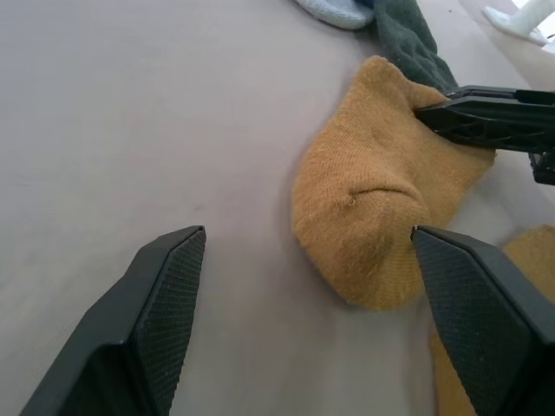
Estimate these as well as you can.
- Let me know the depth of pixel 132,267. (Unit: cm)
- Roughly 7.5 cm.
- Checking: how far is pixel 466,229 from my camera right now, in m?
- I'd say 0.178 m.
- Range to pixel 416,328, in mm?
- Estimated at 124 mm.
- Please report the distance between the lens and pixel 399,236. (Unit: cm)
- Estimated at 11.8 cm.
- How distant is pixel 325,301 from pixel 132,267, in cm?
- Somewhere around 6.4 cm.
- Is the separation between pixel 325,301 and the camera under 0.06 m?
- Nope.
